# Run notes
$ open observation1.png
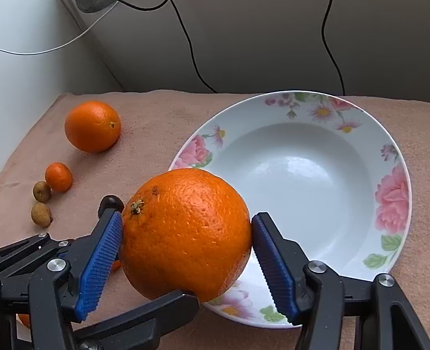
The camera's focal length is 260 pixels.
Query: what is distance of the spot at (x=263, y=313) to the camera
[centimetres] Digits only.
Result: 12.7
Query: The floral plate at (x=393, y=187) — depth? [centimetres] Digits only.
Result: 13.7
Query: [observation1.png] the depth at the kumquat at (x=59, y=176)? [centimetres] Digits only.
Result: 26.4
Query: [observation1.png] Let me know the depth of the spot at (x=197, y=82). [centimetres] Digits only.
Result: 46.9
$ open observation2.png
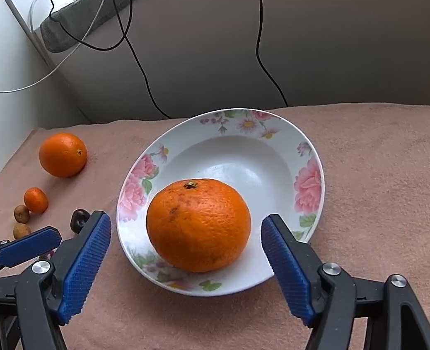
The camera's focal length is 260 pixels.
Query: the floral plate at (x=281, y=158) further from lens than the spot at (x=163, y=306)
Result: yes
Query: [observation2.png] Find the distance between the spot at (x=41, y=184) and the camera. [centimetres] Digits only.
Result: 33.4
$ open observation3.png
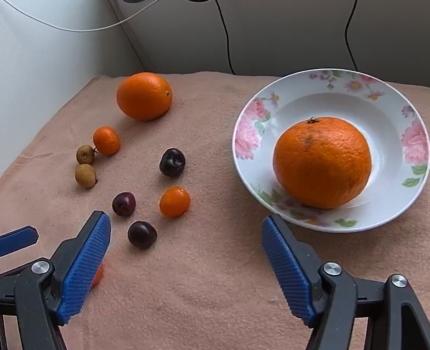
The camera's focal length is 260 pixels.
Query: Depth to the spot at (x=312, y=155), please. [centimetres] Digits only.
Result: 14.7
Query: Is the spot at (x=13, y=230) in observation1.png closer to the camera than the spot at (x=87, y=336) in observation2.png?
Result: no
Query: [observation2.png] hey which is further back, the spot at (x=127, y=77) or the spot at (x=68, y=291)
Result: spot at (x=127, y=77)
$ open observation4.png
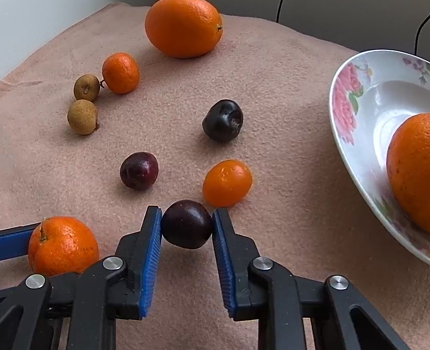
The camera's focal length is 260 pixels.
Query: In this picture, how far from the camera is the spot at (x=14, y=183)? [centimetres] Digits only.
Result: 16.6
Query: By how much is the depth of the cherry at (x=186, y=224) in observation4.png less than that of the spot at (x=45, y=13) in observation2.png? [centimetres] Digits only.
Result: 29.4
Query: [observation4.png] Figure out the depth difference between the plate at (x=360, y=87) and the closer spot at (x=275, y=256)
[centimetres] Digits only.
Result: 2.8
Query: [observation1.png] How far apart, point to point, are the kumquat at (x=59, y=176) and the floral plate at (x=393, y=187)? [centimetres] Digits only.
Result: 32.8
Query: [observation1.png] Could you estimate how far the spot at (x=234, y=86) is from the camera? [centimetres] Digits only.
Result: 44.6
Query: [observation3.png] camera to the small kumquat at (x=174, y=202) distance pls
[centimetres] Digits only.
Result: 21.5
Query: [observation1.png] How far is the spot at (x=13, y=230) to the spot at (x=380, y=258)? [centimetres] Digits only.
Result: 40.2
